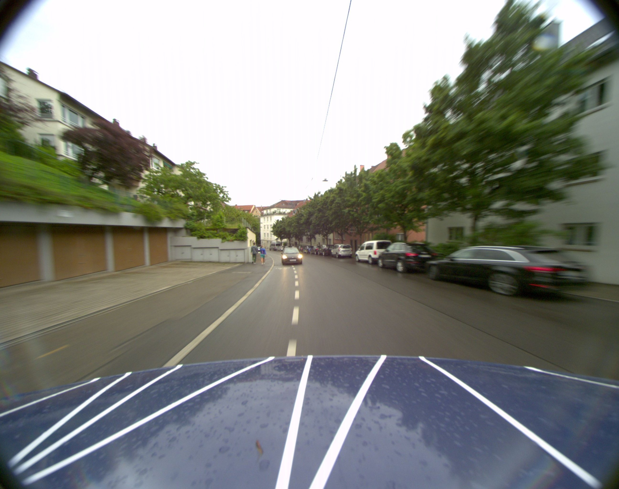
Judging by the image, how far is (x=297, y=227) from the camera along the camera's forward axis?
50288 mm

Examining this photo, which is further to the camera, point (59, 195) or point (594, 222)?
point (594, 222)

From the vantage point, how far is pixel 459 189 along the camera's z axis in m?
11.5

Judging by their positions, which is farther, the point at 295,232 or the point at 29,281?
the point at 295,232

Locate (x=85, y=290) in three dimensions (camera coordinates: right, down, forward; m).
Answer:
(-7.96, 1.53, 7.67)

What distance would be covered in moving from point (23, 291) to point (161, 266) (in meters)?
8.00

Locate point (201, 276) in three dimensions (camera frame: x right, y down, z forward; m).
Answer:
(-5.68, 1.54, 11.27)

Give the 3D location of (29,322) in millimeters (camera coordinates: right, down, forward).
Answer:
(-5967, 1595, 4619)

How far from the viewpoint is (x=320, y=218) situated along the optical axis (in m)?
33.2

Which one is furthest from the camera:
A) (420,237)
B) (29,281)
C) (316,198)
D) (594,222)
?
(316,198)

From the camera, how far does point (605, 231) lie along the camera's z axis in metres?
8.58

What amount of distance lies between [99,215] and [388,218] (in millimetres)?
18025

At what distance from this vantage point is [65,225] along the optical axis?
8.13 meters

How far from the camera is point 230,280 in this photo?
33.6 feet

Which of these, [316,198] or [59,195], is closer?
[59,195]

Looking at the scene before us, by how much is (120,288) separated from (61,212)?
3.56 meters

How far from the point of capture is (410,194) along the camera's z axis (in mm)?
15077

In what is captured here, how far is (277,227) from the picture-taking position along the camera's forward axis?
208 ft

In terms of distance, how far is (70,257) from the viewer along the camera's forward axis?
9118 mm

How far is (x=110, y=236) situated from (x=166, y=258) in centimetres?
541

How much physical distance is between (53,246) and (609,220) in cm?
2171

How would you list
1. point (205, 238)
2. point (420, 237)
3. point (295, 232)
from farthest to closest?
point (295, 232), point (420, 237), point (205, 238)

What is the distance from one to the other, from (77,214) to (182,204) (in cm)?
1201
